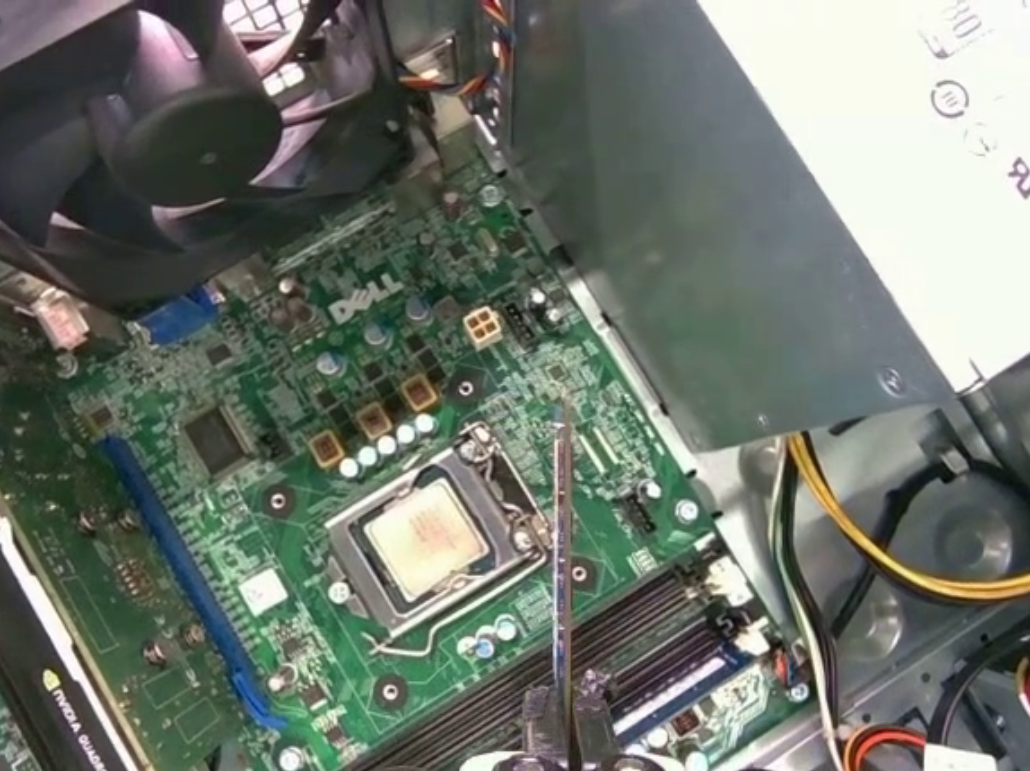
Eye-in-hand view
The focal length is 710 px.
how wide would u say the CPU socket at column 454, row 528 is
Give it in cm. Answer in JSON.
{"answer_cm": 4.6}
